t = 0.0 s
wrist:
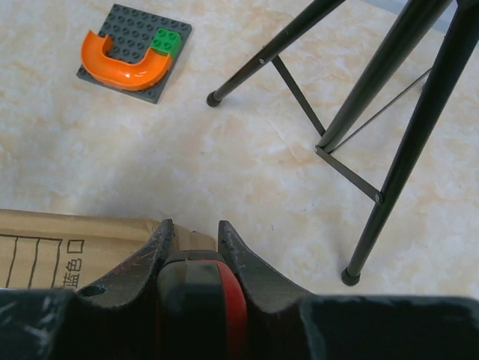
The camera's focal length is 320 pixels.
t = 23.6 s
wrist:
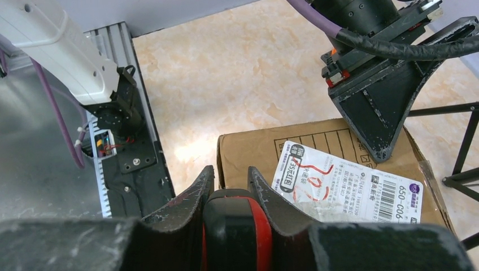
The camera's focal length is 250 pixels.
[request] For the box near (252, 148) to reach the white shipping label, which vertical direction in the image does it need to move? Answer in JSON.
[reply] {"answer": "down"}
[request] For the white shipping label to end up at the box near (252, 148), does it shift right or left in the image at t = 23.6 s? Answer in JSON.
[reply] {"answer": "left"}
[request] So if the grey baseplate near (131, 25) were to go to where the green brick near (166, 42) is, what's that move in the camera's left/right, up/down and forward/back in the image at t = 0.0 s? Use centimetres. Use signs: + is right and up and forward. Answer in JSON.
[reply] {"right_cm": 5.6, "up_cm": -4.1, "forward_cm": -3.5}
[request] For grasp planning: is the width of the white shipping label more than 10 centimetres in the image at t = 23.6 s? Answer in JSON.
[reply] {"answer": false}
